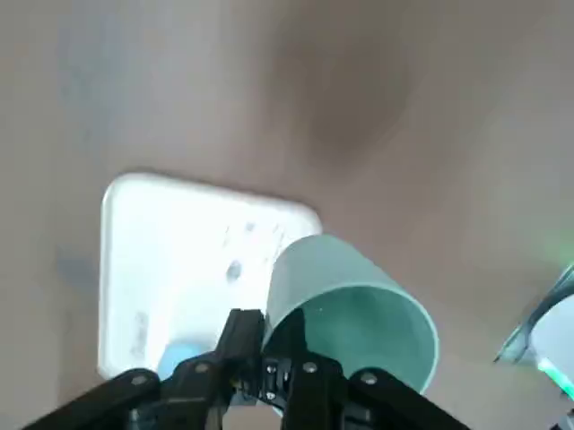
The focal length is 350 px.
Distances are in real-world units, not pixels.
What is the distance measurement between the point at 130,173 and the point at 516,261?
1.547 feet

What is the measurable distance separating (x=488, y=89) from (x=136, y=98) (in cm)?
32.2

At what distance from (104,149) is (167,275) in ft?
0.503

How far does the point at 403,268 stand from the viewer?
1.409ft

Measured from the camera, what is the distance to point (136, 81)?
0.288 m

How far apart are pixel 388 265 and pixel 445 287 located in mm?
95

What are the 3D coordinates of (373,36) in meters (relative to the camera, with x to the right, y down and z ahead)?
(0.071, -0.155, 0.292)

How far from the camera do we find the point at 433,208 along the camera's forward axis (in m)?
0.389

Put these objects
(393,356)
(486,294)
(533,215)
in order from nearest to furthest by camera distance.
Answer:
(393,356), (533,215), (486,294)

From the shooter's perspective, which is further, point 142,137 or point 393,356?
point 142,137

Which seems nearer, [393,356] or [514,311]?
[393,356]

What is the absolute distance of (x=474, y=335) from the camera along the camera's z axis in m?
0.516

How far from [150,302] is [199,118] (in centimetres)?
23.0

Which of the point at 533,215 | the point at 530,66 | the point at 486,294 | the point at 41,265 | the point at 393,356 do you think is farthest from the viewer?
the point at 486,294

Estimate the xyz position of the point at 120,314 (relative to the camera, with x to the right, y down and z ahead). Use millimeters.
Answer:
(-203, 116, 414)

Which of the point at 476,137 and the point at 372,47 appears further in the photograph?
the point at 476,137

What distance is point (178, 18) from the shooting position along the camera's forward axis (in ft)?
0.882

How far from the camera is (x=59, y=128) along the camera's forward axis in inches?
11.82

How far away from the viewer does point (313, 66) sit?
0.980 ft

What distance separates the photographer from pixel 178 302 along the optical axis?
1.362 ft

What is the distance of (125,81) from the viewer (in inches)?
11.30

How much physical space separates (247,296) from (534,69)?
0.380 meters

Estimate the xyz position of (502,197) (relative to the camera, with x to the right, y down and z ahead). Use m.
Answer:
(0.243, -0.024, 0.393)
